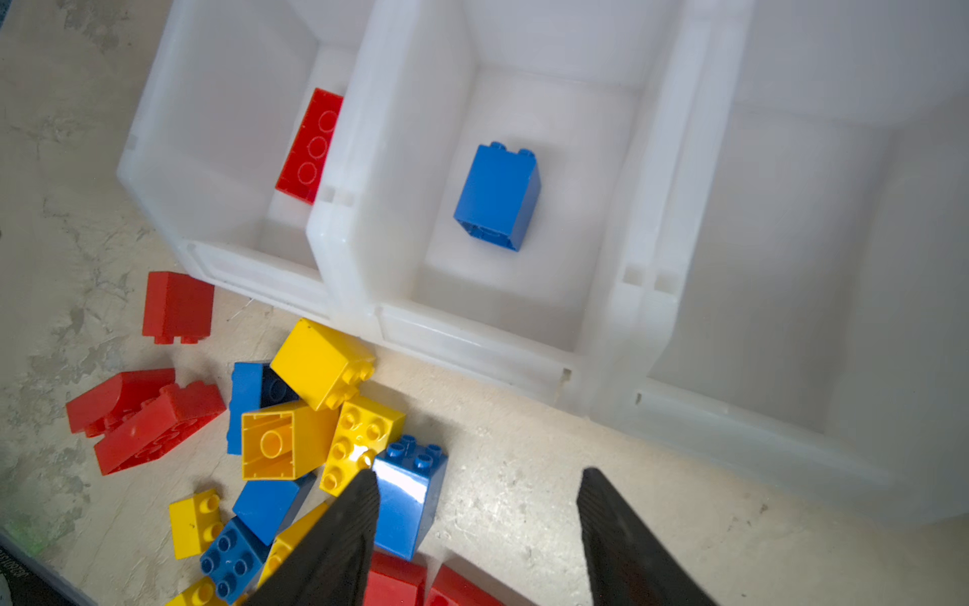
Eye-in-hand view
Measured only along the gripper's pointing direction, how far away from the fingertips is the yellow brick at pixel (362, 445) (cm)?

Around 7.5 centimeters forward.

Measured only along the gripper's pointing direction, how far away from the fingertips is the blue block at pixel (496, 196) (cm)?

Around 11.2 centimeters forward.

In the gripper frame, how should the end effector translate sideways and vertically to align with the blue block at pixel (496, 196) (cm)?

The sideways and vertical offset from the gripper's axis to the blue block at pixel (496, 196) is 1.1 centimeters right and 5.3 centimeters up.

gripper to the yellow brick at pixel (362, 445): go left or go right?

The yellow brick at pixel (362, 445)? left.

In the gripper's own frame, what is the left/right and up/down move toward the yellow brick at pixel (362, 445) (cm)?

The gripper should go 6.3 centimeters left and 6.7 centimeters down.

